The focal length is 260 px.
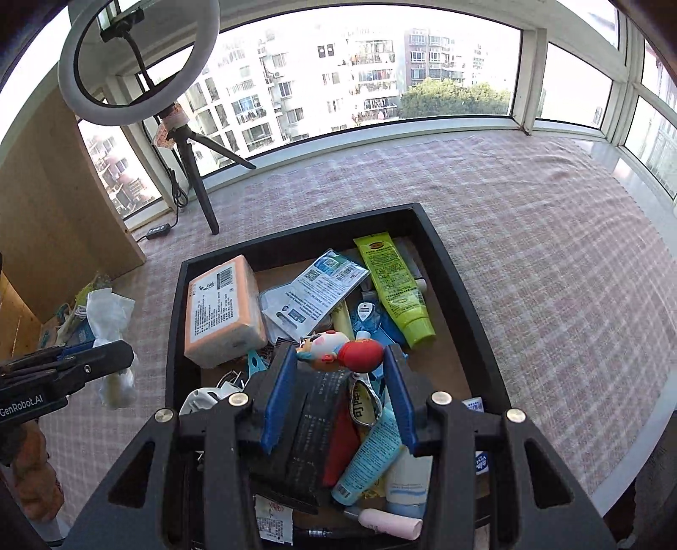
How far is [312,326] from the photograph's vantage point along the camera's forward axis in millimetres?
246

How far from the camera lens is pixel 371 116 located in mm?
474

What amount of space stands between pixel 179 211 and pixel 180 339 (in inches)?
13.05

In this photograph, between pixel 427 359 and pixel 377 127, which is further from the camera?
pixel 377 127

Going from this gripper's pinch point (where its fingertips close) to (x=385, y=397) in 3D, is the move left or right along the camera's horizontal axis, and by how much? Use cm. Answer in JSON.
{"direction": "right", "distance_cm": 3.7}

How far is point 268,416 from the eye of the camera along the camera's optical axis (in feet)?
0.23

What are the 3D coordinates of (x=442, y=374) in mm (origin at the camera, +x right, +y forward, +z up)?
(103, 234, -92)

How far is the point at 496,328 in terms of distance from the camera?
25.1 centimetres

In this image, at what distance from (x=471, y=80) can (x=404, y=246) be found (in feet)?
1.65

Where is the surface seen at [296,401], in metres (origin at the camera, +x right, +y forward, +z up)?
(-0.034, 0.189, -0.095)

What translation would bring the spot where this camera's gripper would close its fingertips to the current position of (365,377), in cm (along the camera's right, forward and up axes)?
(2.1, 8.4, -4.5)

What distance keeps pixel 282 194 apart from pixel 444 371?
1.204 feet

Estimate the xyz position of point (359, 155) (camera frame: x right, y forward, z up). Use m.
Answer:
(0.038, 0.462, 0.243)

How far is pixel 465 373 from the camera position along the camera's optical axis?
0.751ft

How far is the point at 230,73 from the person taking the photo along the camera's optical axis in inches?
13.07

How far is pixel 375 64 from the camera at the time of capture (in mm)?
379

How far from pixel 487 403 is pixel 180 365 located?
30.9cm

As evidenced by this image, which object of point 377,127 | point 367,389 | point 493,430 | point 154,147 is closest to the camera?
point 493,430

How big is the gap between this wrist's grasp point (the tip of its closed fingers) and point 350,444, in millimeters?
118

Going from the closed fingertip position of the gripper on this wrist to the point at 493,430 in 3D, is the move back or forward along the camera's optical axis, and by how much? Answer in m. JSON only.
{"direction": "back", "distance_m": 0.067}

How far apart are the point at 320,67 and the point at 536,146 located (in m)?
0.55

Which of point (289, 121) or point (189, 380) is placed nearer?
point (189, 380)

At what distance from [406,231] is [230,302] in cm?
22.7

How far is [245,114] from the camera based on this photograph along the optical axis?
1.336 feet

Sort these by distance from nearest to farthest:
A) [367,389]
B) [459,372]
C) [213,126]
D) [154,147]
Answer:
1. [367,389]
2. [459,372]
3. [154,147]
4. [213,126]

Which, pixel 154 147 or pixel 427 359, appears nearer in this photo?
pixel 427 359

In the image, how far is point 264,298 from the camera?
0.909ft
